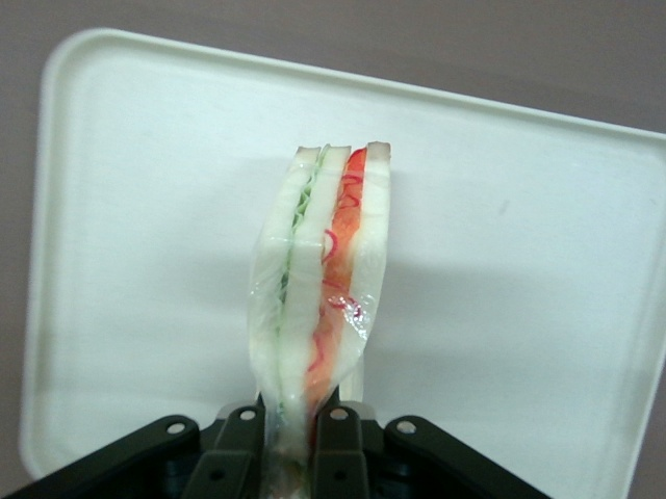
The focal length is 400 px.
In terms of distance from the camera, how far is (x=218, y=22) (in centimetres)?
22.1

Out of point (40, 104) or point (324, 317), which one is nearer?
point (324, 317)

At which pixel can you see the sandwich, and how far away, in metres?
(319, 281), 0.129 metres

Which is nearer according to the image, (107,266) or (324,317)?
(324,317)

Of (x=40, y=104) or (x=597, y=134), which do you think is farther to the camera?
(x=597, y=134)

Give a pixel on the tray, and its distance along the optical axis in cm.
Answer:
(134, 260), 23.3 cm

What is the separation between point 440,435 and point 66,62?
0.257m

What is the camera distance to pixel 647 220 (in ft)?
0.850

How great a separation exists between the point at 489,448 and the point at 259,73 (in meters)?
0.278

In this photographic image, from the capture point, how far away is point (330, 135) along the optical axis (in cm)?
23.3

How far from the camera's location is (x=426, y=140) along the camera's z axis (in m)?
0.239

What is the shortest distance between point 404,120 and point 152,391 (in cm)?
22.2

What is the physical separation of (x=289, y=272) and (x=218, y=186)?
0.124 metres

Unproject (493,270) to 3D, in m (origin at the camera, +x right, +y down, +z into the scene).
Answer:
(0.099, 0.010, 0.253)

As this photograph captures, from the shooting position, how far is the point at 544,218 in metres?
0.253

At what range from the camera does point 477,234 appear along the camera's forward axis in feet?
0.817

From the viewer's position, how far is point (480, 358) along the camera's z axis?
0.854ft

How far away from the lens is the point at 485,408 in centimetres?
26.5

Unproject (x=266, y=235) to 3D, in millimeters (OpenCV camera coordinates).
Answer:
(-23, -6, 134)
